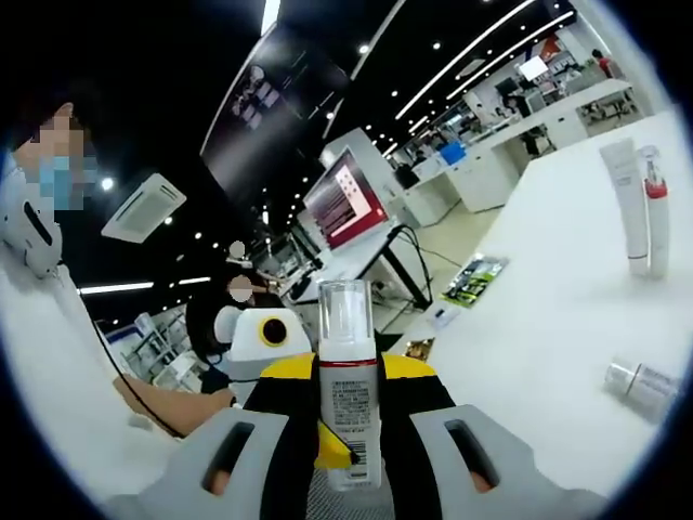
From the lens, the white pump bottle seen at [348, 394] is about 9.0 centimeters away.
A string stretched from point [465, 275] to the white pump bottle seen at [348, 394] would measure 49.0 centimeters.
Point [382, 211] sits 57.1 centimeters from the camera.
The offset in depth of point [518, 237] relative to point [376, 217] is -15.3 centimeters.
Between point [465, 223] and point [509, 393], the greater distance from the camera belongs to point [465, 223].
